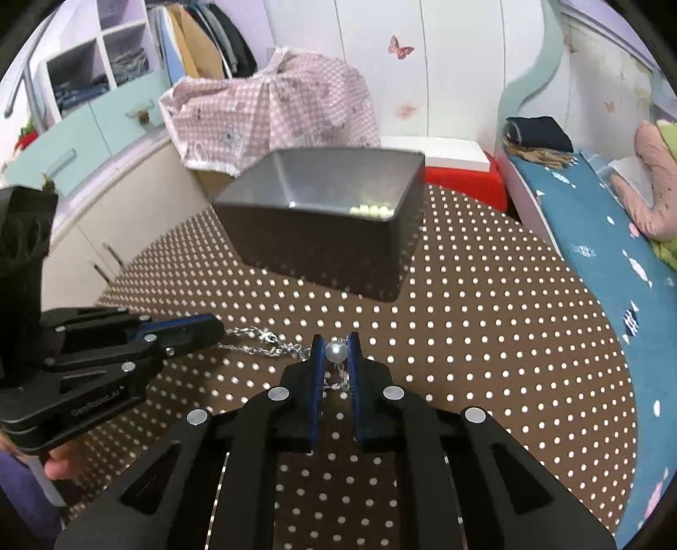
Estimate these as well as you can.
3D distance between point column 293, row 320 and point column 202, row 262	13 centimetres
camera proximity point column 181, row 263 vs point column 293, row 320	point column 293, row 320
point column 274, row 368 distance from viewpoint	16 centimetres
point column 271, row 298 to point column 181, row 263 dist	13 centimetres
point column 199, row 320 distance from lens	14 centimetres
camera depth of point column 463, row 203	23 centimetres
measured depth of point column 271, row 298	19 centimetres
